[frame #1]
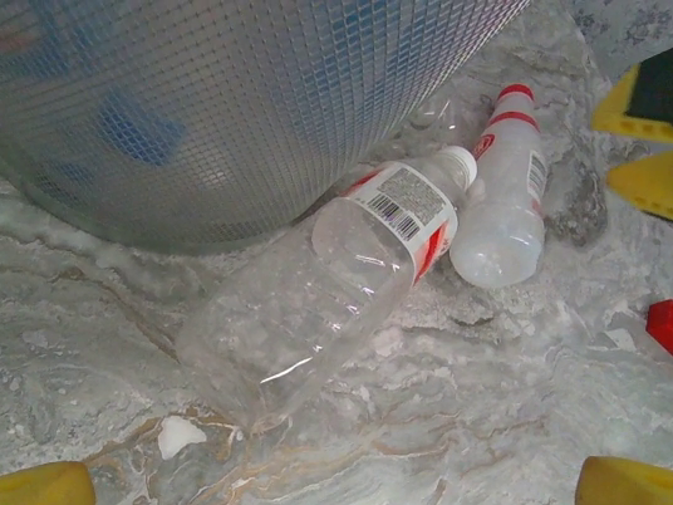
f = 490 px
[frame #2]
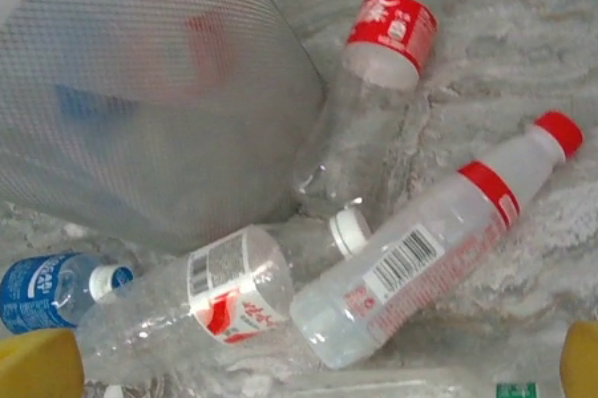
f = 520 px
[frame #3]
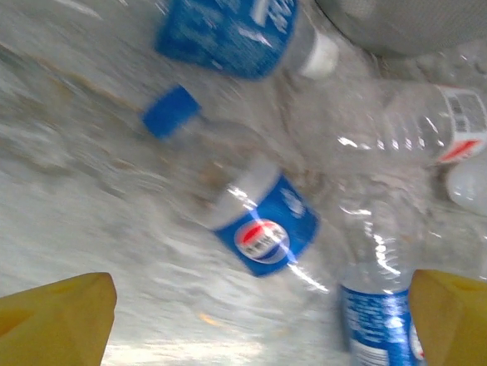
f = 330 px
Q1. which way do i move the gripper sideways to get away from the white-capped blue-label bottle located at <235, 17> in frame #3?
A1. Right

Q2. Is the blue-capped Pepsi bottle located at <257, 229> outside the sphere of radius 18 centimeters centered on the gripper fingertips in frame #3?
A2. No

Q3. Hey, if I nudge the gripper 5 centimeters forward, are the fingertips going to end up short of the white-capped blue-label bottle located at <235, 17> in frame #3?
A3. Yes

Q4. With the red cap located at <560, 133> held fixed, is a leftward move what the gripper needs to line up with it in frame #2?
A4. No

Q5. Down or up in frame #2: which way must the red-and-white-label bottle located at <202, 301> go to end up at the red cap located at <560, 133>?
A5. Up

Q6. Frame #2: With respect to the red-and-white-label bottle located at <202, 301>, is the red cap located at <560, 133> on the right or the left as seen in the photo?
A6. Right

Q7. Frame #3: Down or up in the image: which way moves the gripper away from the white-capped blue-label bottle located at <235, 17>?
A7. Down

